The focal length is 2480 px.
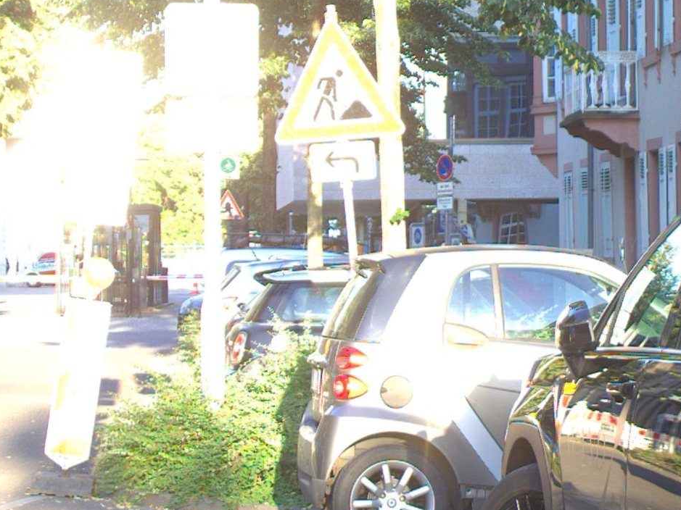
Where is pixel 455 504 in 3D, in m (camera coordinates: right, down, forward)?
(0.56, 1.22, 12.15)

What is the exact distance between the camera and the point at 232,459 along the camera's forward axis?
15064mm

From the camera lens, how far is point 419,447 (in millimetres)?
12421

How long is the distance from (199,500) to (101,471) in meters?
3.32

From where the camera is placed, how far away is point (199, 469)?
1533 centimetres

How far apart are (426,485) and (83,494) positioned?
451 cm

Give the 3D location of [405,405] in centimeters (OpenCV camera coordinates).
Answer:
(32, 73, 1218)

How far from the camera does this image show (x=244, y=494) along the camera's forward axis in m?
14.9

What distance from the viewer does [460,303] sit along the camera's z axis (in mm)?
12326

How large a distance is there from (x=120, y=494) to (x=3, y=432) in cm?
649

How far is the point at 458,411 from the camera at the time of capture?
479 inches

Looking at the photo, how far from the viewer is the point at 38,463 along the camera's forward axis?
61.7 ft

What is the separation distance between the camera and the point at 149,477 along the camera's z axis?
15736 mm

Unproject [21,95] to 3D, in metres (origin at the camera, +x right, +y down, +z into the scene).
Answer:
(-9.25, -4.60, 72.41)

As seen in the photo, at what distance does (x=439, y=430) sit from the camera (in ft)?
40.0
